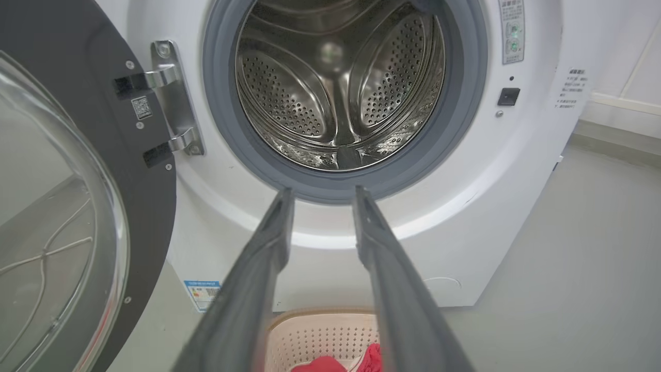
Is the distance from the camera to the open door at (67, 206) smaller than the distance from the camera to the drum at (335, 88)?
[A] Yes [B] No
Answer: [A]
